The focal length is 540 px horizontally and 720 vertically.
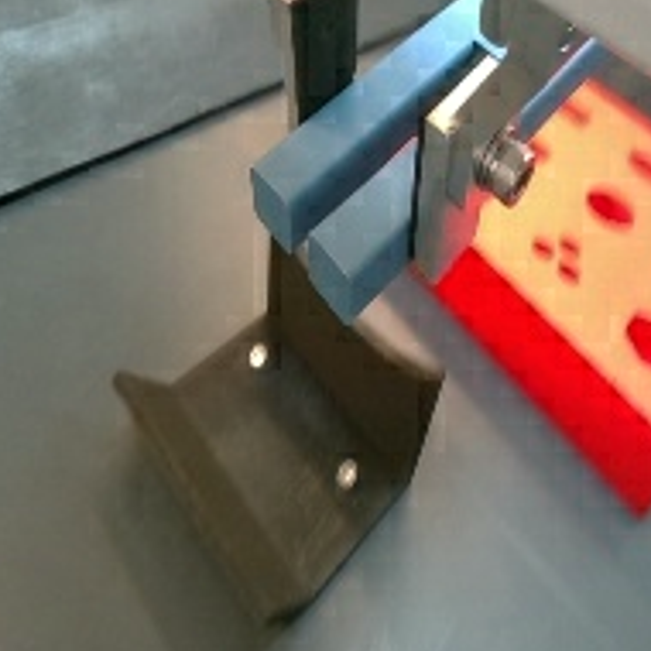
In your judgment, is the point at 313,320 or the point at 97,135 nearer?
the point at 313,320

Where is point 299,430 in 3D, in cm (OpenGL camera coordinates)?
(-1.4, -4.3, -30.0)

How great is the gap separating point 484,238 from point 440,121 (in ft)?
0.784

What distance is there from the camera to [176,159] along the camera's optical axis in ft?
1.377

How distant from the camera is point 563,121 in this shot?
1.383 feet

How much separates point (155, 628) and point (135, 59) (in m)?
0.316

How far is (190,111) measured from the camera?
43.9cm

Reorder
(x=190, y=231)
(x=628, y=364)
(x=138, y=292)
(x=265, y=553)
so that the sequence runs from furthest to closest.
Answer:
(x=190, y=231)
(x=138, y=292)
(x=628, y=364)
(x=265, y=553)

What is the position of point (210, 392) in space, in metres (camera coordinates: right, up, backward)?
(-0.064, -0.028, -0.307)

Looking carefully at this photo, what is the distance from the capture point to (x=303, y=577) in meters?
0.259

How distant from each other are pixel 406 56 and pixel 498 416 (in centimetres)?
21.4

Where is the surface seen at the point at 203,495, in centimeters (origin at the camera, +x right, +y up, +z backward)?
(-5.5, -5.8, -24.9)

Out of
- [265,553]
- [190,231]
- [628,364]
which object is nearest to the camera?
[265,553]

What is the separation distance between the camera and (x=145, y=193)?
39.6 centimetres

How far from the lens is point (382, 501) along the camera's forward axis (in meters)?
0.283

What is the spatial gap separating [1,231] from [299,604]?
0.898 ft

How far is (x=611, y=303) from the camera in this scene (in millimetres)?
315

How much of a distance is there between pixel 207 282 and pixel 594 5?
314mm

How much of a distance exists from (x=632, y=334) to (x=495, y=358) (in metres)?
0.082

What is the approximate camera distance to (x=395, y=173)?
0.454 ft

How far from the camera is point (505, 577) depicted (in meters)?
0.276

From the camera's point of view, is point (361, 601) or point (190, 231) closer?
point (361, 601)

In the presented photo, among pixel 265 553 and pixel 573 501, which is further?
pixel 573 501
